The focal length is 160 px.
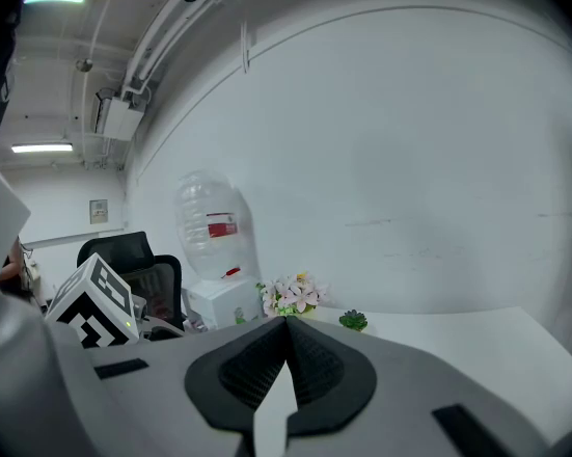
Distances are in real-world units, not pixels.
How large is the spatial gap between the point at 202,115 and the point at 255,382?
1464mm

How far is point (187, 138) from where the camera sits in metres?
1.111

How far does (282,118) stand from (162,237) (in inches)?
69.52

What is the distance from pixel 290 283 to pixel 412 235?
424 millimetres

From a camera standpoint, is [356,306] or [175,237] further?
[175,237]

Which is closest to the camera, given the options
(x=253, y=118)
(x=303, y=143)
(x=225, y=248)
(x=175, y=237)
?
(x=303, y=143)

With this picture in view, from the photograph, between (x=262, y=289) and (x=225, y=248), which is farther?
(x=225, y=248)

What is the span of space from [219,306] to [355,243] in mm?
578

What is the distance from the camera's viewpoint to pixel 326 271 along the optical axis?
23.38 inches

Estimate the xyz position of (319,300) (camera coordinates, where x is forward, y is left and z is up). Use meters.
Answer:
(0.363, -0.083, -0.179)

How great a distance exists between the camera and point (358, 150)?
50.5 centimetres

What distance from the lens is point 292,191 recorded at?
65.0 centimetres

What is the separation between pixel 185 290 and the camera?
628mm

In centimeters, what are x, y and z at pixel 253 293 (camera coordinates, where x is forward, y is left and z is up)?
(74.1, 16.3, -32.6)

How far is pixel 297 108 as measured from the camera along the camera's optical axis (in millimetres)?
607

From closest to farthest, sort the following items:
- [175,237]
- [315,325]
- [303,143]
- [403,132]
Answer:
[315,325] → [403,132] → [303,143] → [175,237]

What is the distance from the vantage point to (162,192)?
144.6 centimetres

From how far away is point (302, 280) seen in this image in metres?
0.431

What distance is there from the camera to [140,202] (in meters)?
2.110

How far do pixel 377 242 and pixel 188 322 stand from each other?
38.45 inches

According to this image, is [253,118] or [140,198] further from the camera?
[140,198]

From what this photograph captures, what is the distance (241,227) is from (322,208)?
1.390 ft

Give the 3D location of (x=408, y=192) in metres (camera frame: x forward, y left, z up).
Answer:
(0.433, -0.397, 0.122)
